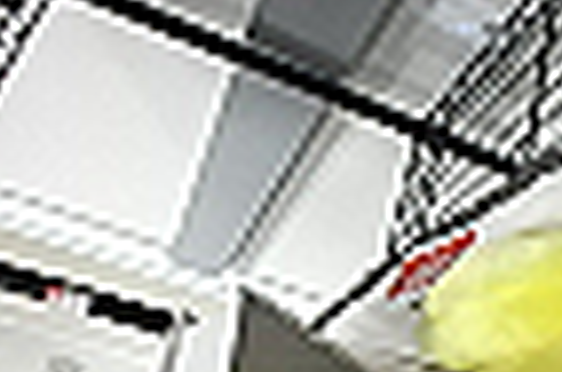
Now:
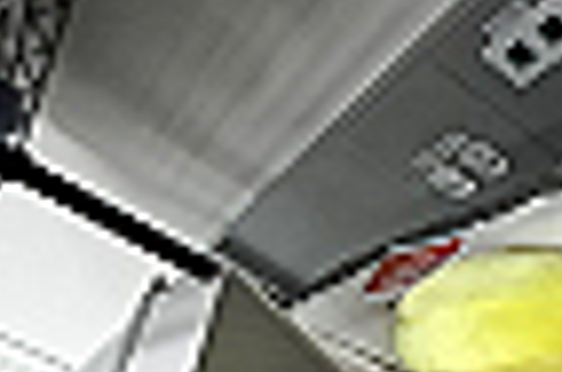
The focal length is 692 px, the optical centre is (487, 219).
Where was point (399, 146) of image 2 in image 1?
out of view
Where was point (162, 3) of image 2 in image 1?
out of view
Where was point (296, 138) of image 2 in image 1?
out of view
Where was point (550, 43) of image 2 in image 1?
out of view
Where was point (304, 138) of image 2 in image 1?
out of view
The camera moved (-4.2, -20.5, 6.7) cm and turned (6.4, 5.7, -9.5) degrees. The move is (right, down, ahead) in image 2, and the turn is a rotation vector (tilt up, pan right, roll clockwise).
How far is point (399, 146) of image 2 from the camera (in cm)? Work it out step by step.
In image 1: out of view, so can't triangulate
Depth by eye ≈ 50.1 cm
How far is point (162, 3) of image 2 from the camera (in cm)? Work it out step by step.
In image 1: out of view, so can't triangulate
Depth by eye ≈ 51.7 cm
